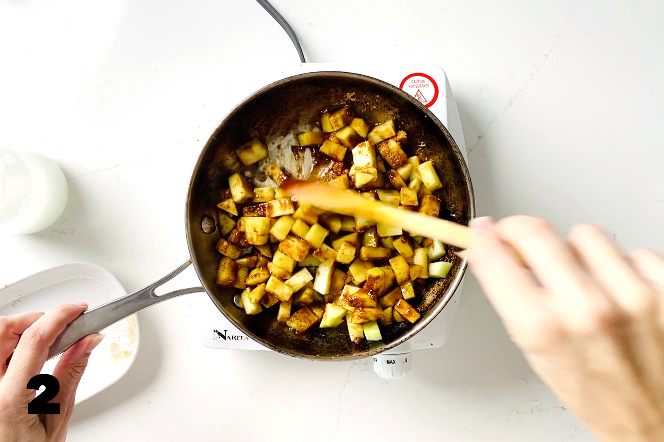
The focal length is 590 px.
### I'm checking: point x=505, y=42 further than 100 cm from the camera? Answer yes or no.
no

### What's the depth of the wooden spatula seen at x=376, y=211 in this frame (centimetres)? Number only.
51.0

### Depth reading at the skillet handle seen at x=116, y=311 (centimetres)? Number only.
54.9

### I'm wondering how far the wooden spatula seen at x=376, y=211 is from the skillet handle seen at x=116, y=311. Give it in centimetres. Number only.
25.7

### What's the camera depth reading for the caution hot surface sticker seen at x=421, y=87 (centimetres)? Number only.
59.8

